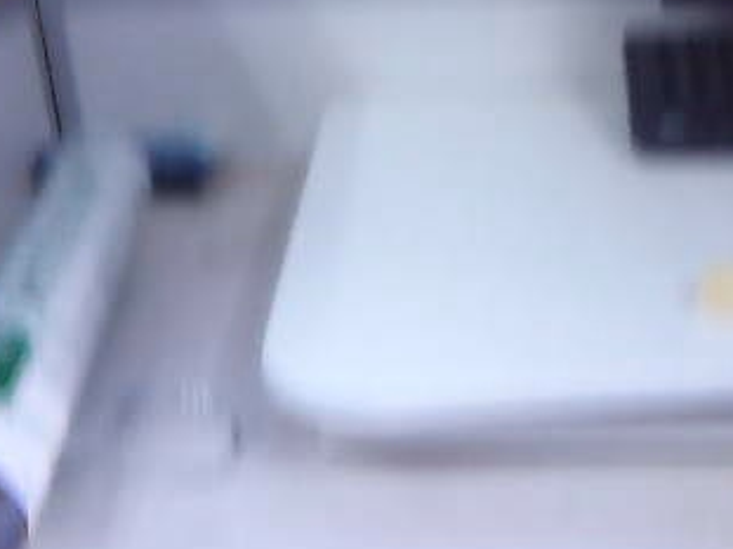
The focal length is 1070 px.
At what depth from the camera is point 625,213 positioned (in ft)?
1.986

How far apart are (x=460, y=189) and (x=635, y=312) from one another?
0.601 feet

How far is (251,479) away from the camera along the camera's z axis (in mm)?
472

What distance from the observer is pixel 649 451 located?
1.561ft

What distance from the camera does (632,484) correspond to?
466 millimetres

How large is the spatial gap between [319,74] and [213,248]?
0.213 m

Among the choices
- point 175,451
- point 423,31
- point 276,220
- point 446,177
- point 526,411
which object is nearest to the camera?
point 526,411

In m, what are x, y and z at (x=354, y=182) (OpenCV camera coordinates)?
(-0.007, -0.056, 0.662)

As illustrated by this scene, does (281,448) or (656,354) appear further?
(281,448)

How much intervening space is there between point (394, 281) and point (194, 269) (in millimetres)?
206

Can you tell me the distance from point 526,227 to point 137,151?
28.9 centimetres

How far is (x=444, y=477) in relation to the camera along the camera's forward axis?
1.548ft

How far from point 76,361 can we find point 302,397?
120 millimetres

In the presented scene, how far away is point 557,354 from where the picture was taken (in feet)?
1.501

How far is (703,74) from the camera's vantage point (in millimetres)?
732

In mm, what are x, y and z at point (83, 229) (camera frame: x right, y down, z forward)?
(-154, -24, 587)

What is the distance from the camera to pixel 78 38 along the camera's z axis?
0.865 m

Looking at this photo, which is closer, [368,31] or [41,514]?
[41,514]

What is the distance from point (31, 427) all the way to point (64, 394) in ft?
0.149

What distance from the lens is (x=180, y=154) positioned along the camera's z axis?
2.730ft

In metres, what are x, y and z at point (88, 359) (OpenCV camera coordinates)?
(-0.134, 0.041, 0.514)

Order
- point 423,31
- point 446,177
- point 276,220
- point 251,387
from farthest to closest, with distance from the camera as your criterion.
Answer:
point 423,31, point 276,220, point 446,177, point 251,387

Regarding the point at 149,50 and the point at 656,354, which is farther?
the point at 149,50
